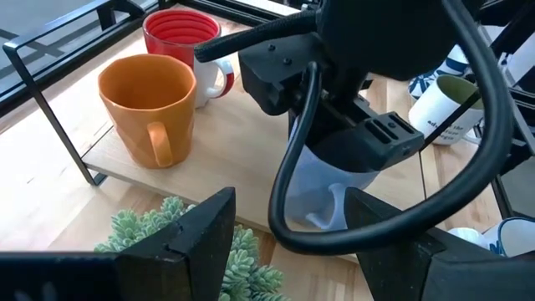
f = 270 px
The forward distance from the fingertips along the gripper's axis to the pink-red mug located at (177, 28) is 274 mm.
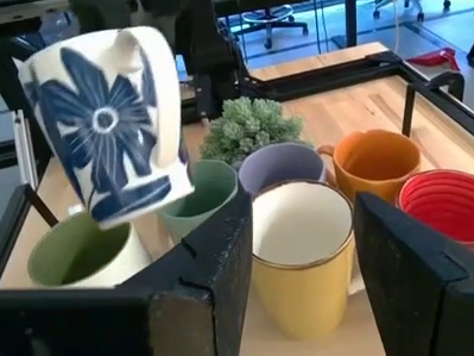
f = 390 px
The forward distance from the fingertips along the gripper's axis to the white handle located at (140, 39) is 83 mm.
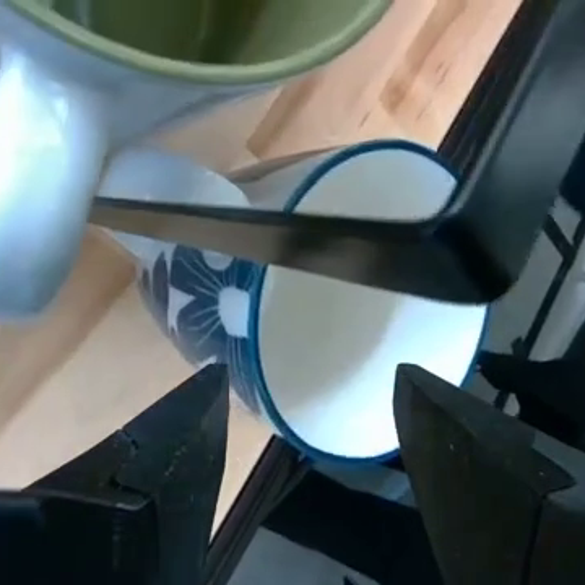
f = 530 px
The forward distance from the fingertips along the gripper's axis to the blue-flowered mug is 28 mm.
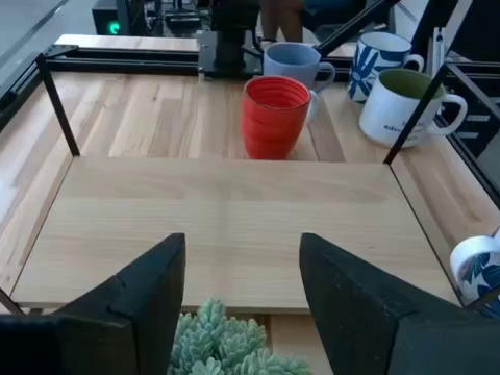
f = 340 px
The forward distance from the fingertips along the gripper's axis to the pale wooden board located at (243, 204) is 252 mm.
